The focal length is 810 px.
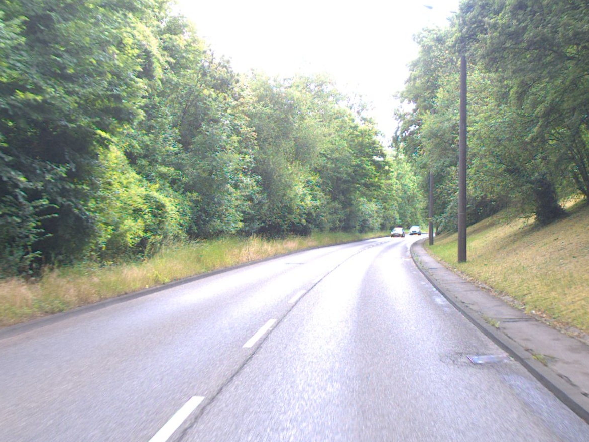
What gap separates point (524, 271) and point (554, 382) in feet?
39.7

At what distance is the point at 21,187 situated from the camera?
15241 mm

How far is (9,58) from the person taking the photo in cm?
1282

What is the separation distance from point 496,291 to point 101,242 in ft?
29.3

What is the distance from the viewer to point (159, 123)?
2977 centimetres

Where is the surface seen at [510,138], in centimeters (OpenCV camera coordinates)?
(890, -325, 3281)

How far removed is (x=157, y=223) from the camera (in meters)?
23.9

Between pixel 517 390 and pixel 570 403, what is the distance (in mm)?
675

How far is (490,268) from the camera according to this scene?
22.8m

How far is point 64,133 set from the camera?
16.8 metres

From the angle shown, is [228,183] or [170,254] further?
[228,183]

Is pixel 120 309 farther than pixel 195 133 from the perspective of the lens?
No

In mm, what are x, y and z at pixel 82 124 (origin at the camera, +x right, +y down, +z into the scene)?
(-3648, -1588, 14351)

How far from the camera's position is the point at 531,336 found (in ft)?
34.5

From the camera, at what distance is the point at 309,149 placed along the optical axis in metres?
46.2

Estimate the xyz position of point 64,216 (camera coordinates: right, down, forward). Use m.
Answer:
(-4.59, -0.09, 16.66)

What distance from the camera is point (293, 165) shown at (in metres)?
47.4

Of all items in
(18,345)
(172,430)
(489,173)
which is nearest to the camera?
(172,430)

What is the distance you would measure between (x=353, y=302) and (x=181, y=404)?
986cm

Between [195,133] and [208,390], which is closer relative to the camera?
[208,390]

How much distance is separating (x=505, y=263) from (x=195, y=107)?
1436cm

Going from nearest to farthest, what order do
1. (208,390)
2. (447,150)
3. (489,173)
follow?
(208,390) → (489,173) → (447,150)

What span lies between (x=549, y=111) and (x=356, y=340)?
2009 centimetres
